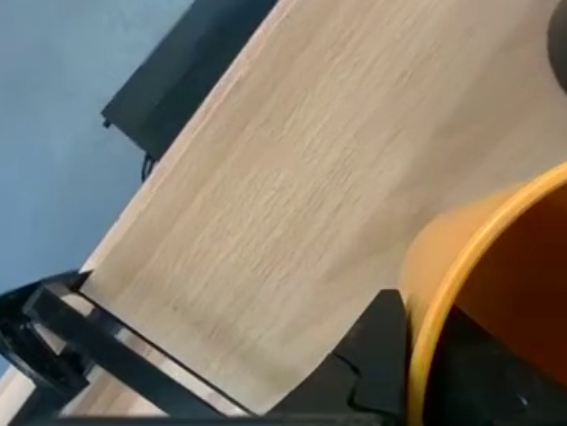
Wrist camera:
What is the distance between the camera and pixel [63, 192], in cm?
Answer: roughly 123.6 centimeters
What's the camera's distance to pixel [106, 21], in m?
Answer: roughly 1.218 meters
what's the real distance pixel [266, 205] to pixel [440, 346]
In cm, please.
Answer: roughly 13.9 centimeters
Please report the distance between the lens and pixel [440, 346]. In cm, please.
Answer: roughly 7.6 centimeters
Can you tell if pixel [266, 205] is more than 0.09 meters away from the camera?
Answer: yes
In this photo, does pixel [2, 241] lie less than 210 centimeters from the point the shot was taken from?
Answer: yes
